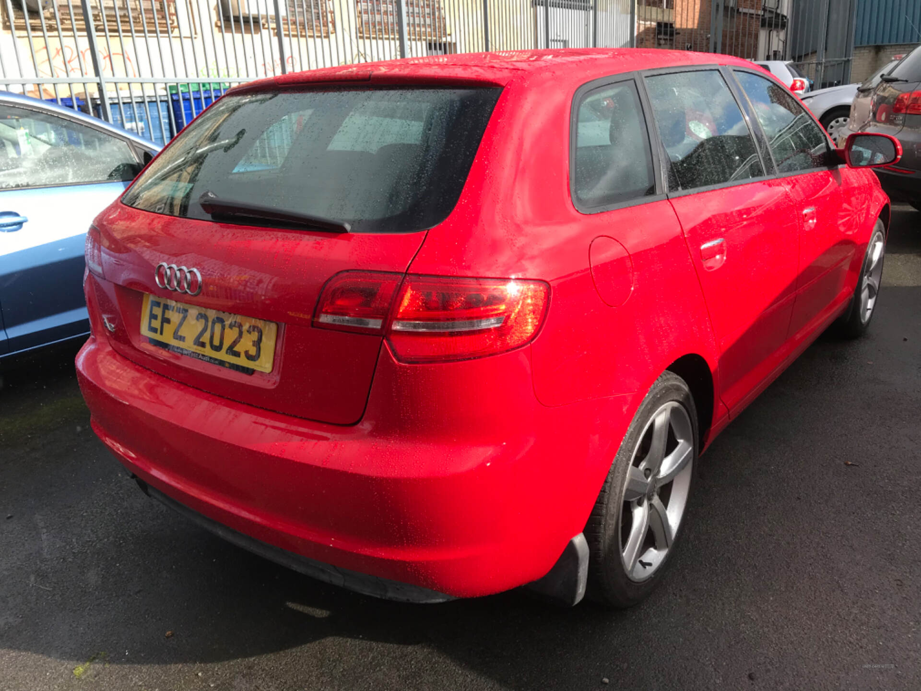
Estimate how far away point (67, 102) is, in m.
7.078
